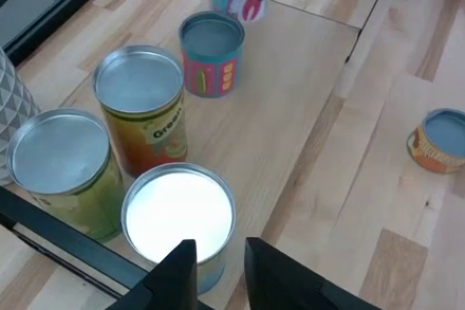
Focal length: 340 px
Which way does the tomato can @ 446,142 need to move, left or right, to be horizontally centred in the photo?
left

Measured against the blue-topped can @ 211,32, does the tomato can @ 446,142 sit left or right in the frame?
right

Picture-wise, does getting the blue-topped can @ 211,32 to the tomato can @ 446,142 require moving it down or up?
down

